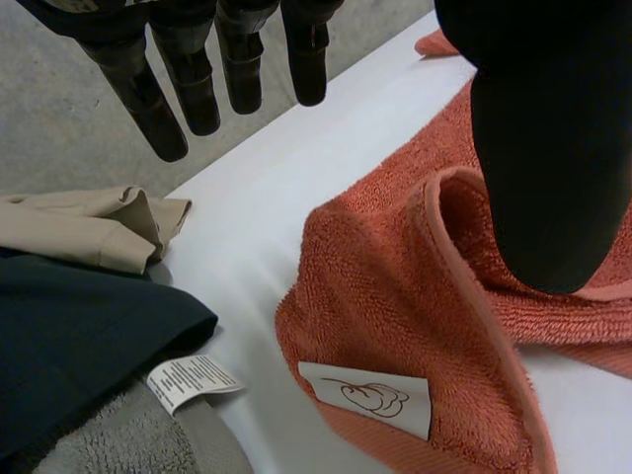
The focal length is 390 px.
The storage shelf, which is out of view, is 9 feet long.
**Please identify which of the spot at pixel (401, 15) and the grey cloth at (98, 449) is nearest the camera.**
The grey cloth at (98, 449), I think.

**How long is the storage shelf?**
9 feet

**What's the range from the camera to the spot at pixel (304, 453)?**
177 millimetres.

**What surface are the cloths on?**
A smooth white tabletop

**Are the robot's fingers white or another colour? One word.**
Black

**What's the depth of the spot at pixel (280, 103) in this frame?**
618 millimetres or so.

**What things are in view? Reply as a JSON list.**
["robot hand", "reddish-orange towel", "grey towel", "dark cloth", "tan cloth", "white labels"]

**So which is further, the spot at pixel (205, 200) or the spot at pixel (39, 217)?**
The farther one is the spot at pixel (205, 200).

